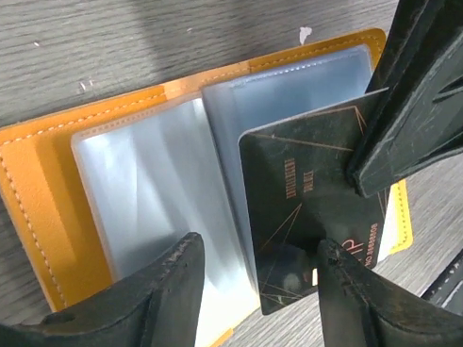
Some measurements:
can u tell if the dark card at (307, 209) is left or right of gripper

I'd say right.

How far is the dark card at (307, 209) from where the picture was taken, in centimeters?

It's roughly 13.2 centimeters from the lens.

